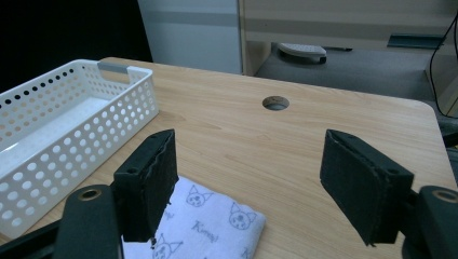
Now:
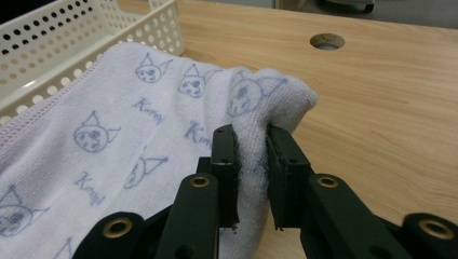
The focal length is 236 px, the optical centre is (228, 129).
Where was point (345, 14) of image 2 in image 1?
[303, 65]
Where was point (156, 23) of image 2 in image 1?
[134, 94]
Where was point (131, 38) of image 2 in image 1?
[113, 108]
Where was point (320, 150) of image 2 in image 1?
[267, 196]
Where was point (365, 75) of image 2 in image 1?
[303, 131]
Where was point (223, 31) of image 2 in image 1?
[192, 94]
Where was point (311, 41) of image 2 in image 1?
[263, 102]
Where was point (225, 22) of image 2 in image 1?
[194, 85]
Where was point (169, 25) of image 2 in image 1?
[145, 94]
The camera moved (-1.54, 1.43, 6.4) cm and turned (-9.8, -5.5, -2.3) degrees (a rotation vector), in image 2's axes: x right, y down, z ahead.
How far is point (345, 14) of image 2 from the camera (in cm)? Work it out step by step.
Match in image 1: (303, 65)
Lens distortion: small
With the camera's turn undone = (303, 65) rotated by (9.8, 5.5, 2.3) degrees = (338, 20)
Parallax in x = 338 − 345 = -7 px, too small to triangulate
Depth by eye ≈ 157.3 cm
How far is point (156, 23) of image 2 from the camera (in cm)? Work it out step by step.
Match in image 1: (134, 94)
Lens distortion: small
With the camera's turn undone = (134, 94) rotated by (9.8, 5.5, 2.3) degrees = (158, 50)
Parallax in y = 50 − 23 = 27 px
Pixels from centre = 50 − 129 = -79 px
Depth = (focal length × move down − pixels from centre × move ahead) / parallax = (236 × 1.43 − (-79) × 6.4) / 27 = (337.48 − (-505.6)) / 27 = 843.08 / 27 = 31.2 cm
